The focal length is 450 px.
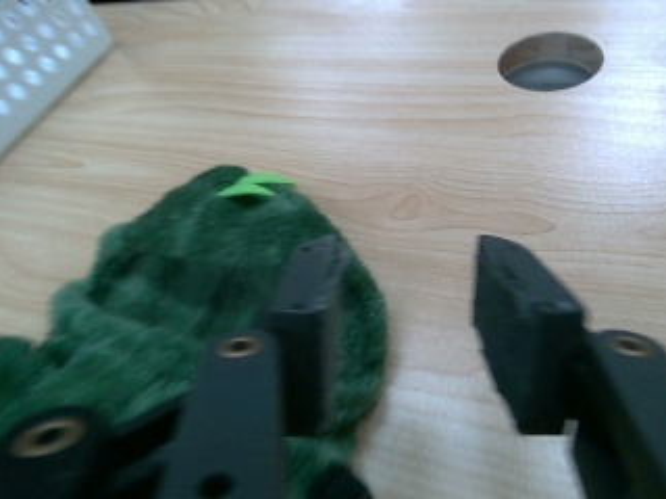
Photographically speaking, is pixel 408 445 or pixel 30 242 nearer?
pixel 408 445

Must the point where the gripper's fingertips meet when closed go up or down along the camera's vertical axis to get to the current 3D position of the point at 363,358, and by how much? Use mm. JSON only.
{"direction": "down", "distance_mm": 27}

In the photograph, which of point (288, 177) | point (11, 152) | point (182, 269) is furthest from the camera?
point (11, 152)

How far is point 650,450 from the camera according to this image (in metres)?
0.05

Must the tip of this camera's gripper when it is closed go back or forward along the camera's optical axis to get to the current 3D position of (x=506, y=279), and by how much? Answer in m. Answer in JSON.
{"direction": "back", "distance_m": 0.031}

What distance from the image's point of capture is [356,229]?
0.627 feet

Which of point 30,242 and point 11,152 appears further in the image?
point 11,152

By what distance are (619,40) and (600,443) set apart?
0.736ft

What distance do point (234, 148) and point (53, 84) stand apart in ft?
0.56

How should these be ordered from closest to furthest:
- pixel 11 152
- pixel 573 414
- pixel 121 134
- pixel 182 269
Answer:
pixel 573 414
pixel 182 269
pixel 121 134
pixel 11 152

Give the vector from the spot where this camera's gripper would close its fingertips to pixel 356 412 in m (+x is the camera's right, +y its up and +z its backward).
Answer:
(-0.011, -0.042, -0.028)

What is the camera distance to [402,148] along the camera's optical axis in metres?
0.21

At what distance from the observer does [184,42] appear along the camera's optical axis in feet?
1.12

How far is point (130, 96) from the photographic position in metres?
0.31

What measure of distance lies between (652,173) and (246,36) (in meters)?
0.27

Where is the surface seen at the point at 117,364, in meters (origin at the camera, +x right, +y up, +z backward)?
(-0.065, -0.035, -0.143)

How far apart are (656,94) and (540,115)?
0.05 metres

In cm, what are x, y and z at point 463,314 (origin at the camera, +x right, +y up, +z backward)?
(4.6, -2.3, -15.5)

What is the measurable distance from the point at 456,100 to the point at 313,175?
0.265ft

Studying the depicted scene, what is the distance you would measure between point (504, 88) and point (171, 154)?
0.596 ft

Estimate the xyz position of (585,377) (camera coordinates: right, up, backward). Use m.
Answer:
(0.040, -0.020, -0.067)

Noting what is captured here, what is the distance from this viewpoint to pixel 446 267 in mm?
168

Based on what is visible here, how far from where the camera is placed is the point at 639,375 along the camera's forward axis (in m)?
0.06

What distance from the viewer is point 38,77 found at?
31.9 cm

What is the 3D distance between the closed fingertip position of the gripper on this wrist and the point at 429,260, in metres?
0.06

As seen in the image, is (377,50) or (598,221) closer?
(598,221)

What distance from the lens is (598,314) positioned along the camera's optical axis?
0.14 m
